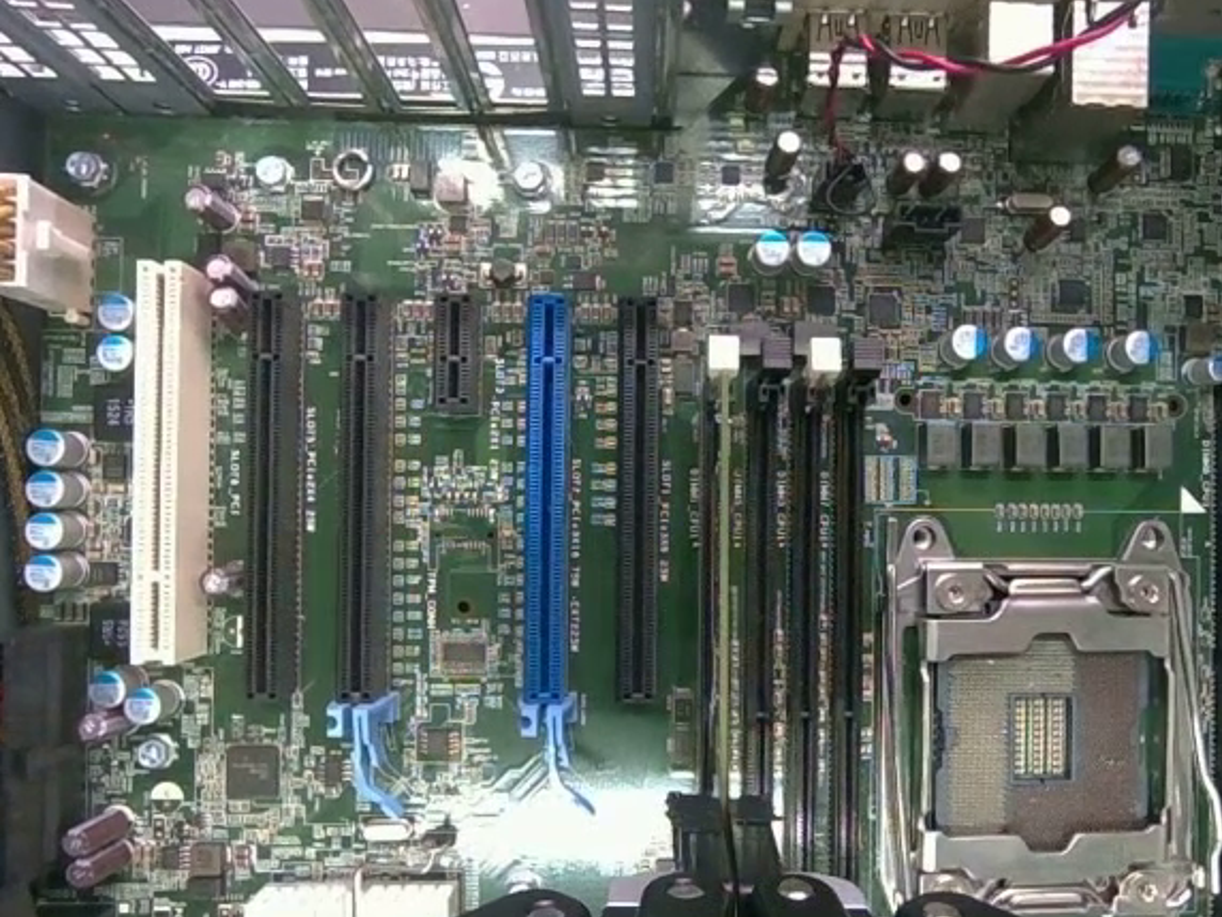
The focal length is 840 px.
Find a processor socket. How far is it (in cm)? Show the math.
Location: (1050, 725)
Endpoints: (877, 731), (1204, 737)
Span in pixels = sqrt((1204 - 877)^2 + (737 - 731)^2) = 327 px
True span ≈ 8.0 cm
Distance = focal length * true span / span in pixels = 840 * 8.0 / 327 = 20.6 cm
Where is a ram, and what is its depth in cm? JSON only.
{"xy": [721, 712], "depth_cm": 19.1}
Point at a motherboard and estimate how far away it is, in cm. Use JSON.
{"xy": [492, 524], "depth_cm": 19.6}
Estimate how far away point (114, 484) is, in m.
0.191
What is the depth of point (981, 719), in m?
0.198
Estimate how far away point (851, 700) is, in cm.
19.7
